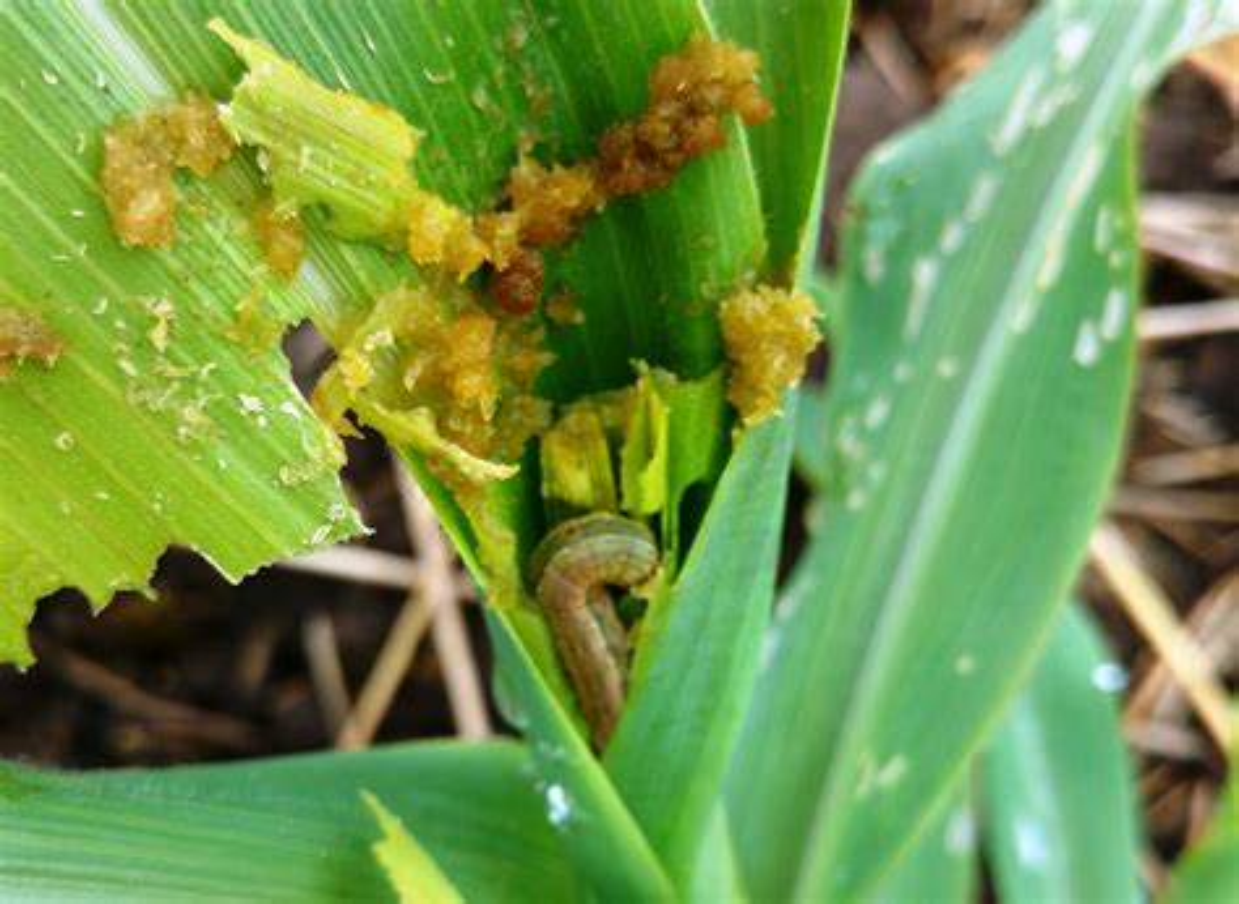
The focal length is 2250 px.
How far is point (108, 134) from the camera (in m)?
0.189
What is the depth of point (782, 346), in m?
0.207
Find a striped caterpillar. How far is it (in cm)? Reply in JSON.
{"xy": [592, 604], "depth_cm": 21.7}
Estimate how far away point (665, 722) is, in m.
0.230
